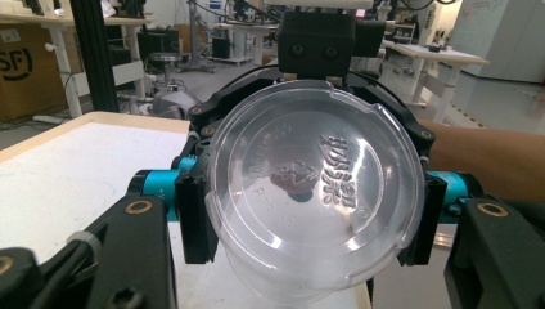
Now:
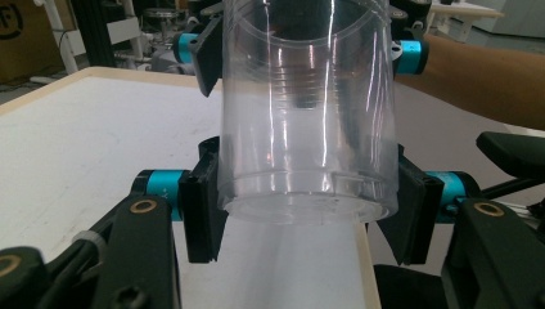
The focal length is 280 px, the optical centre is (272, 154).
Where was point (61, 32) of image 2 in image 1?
[67, 75]
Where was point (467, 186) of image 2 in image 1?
on the gripper
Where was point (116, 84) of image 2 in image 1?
[117, 130]
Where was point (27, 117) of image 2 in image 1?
[24, 165]
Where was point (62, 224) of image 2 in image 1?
hidden
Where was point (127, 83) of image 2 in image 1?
[128, 129]
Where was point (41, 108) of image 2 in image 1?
[40, 156]
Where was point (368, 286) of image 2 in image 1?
out of view
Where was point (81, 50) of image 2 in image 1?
[86, 91]
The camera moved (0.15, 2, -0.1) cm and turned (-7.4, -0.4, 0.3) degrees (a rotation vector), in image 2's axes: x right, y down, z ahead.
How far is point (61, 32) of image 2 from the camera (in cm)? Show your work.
Match in image 1: (67, 75)
Lens distortion: small
Without the rotation = (67, 75) rotated by (7.4, 0.4, -0.3) degrees = (60, 36)
Disparity in y = 36 - 32 = 4 px, too small to triangulate
Depth by eye ≈ 175.5 cm
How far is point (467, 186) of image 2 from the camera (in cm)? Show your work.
Match in image 1: it moves with the camera, so can't triangulate
Depth by eye ≈ 8.2 cm
